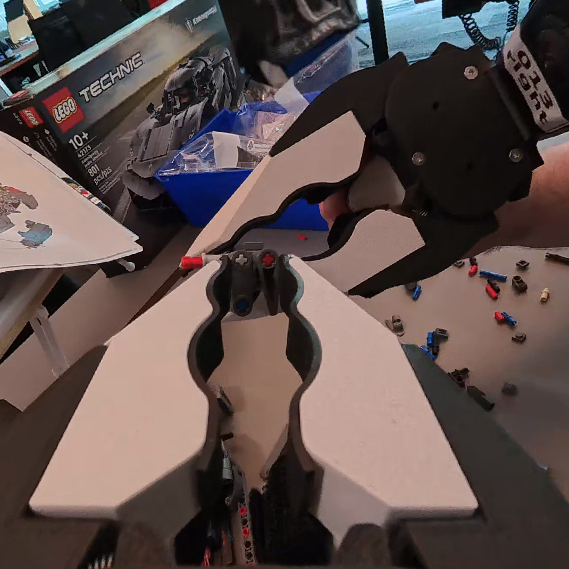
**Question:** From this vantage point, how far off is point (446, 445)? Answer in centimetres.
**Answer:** Roughly 7.3 centimetres.

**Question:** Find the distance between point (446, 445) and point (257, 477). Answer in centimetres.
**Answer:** Approximately 31.0 centimetres.

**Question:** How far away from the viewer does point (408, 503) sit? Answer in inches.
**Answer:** Roughly 2.5 inches from the viewpoint.

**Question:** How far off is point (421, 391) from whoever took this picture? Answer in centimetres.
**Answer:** 8.3 centimetres or so.

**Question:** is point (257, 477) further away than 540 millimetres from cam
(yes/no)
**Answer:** no

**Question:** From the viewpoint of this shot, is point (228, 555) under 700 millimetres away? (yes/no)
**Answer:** yes

